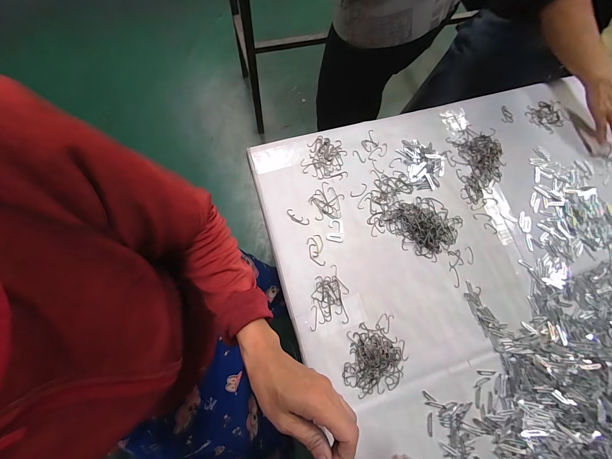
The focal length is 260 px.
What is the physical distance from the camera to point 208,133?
4.445 ft

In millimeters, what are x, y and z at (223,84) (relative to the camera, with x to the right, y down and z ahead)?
(-473, -829, 1477)

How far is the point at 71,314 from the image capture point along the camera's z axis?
18.2 centimetres

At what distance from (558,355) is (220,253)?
56.6 cm

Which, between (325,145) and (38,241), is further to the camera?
(325,145)

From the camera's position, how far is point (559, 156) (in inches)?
21.69

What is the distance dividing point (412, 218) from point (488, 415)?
13.26 inches

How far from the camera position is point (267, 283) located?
0.622 meters

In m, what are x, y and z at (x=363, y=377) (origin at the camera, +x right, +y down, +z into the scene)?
(0.092, 0.237, 0.415)

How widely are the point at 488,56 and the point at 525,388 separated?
2.752 ft

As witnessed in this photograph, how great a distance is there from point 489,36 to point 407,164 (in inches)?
21.68

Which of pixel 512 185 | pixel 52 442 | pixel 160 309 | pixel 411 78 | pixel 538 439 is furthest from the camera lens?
pixel 411 78

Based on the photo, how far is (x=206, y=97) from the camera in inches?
56.20

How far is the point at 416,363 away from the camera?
42.7cm

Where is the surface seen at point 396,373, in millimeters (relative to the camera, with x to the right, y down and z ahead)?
(147, 234, 421)

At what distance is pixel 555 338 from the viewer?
44.0cm

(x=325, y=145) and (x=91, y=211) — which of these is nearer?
(x=91, y=211)

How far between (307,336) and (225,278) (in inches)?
7.46

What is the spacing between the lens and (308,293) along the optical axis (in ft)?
1.457

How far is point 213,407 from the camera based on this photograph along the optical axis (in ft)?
1.500

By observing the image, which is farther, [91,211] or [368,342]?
[368,342]

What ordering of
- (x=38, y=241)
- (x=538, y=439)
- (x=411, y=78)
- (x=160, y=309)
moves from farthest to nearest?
(x=411, y=78) > (x=538, y=439) > (x=160, y=309) > (x=38, y=241)

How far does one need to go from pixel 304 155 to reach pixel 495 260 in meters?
0.413
